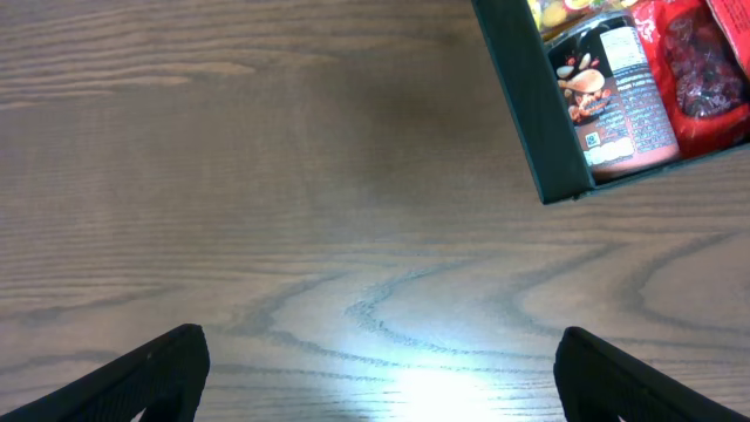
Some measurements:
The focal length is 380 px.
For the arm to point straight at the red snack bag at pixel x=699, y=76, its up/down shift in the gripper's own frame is 42 millimeters up.
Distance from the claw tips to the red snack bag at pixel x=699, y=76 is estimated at 292 millimeters.
